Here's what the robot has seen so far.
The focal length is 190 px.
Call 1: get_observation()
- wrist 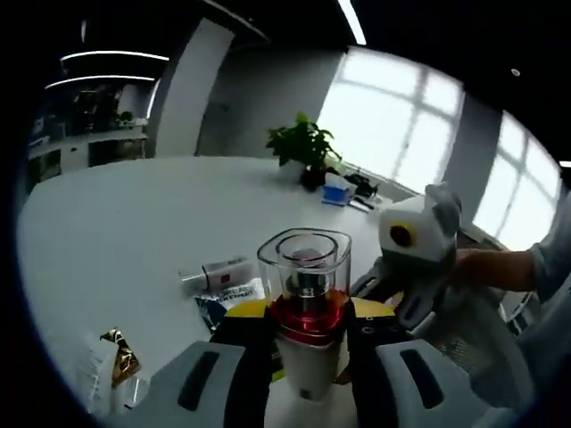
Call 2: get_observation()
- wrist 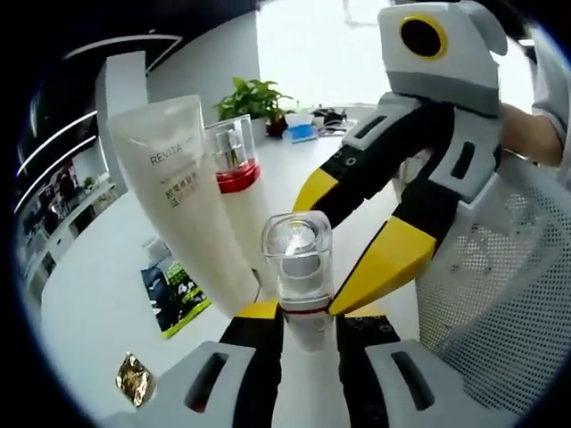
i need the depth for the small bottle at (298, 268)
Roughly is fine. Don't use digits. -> three inches
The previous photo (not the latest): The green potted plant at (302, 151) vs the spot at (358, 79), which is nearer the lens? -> the green potted plant at (302, 151)
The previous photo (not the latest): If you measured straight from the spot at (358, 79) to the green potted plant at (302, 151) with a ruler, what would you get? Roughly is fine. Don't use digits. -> seventy-six inches
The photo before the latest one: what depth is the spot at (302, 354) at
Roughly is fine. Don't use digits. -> three inches
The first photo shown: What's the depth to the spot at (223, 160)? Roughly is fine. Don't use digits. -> forty-two inches
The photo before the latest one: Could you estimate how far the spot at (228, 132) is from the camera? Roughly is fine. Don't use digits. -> one hundred six inches
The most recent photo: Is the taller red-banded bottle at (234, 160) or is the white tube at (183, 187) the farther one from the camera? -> the taller red-banded bottle
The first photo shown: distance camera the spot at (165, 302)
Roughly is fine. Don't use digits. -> seven inches
